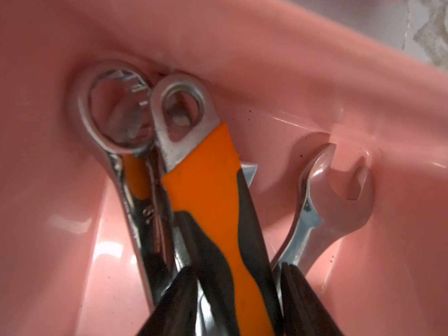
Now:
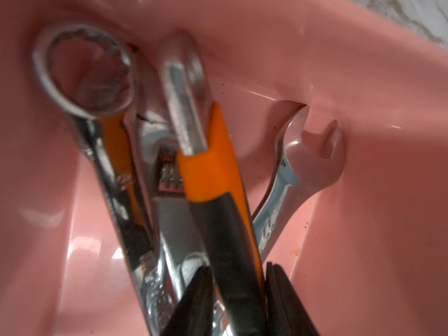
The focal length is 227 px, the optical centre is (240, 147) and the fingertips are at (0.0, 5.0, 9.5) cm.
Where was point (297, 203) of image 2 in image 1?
[320, 248]
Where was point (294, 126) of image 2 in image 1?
[320, 164]
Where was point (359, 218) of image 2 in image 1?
[392, 269]
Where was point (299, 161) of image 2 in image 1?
[323, 202]
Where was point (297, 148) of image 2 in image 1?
[321, 188]
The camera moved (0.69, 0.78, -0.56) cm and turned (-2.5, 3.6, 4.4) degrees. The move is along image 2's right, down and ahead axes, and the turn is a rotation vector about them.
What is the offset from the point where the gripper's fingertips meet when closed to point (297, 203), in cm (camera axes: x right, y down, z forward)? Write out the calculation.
Same point in image 1: (320, 248)
Lens distortion: small, but non-square pixels can throw off triangulation
Depth by eye ≈ 12.2 cm
Right of the camera ≈ 3.0 cm
Down from the camera ≈ 2.8 cm
Offset = (right, down, depth) − fingertips = (3.0, 2.8, 12.2) − (0.0, 5.0, 9.5) = (3.0, -2.2, 2.7) cm
Between the fingers? no
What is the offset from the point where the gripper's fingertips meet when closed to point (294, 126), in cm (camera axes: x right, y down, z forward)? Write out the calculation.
Same point in image 1: (320, 164)
Lens distortion: small, but non-square pixels can throw off triangulation
Depth by eye ≈ 12.0 cm
Right of the camera = (x − centre x) × depth ÷ focal length = (294 − 240) × 12.0 ÷ 227 = 2.9 cm
Down from the camera = (y − centre y) × depth ÷ focal length = (126 − 147) × 12.0 ÷ 227 = -1.1 cm
Offset = (right, down, depth) − fingertips = (2.9, -1.1, 12.0) − (0.0, 5.0, 9.5) = (2.9, -6.1, 2.5) cm
Between the fingers? no
